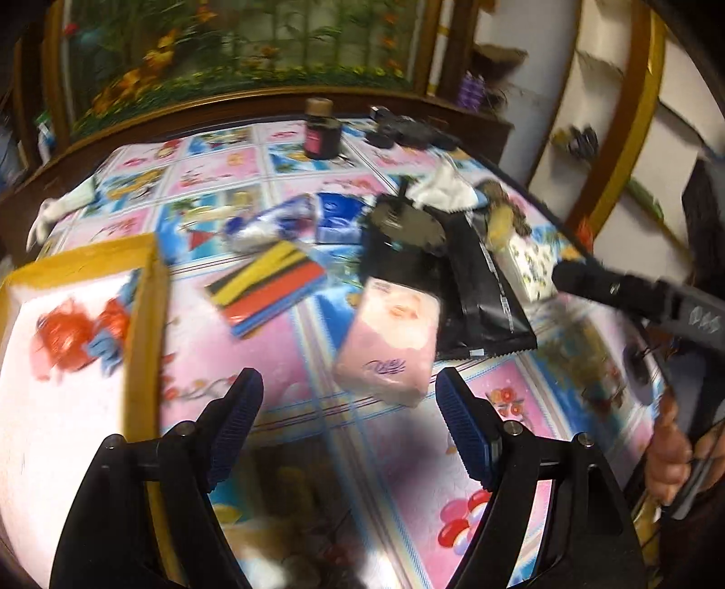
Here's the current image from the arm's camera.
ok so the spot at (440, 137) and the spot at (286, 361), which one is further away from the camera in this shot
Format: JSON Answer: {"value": "spot at (440, 137)"}
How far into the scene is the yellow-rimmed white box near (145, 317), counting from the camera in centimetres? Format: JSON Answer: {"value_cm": 14.4}
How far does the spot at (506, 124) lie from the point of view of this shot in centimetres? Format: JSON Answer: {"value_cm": 119.2}
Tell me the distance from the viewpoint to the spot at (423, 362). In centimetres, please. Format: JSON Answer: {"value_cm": 15.3}
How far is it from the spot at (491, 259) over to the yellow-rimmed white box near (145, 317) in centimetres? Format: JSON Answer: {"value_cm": 23.5}
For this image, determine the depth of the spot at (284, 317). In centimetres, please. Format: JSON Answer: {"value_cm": 19.2}
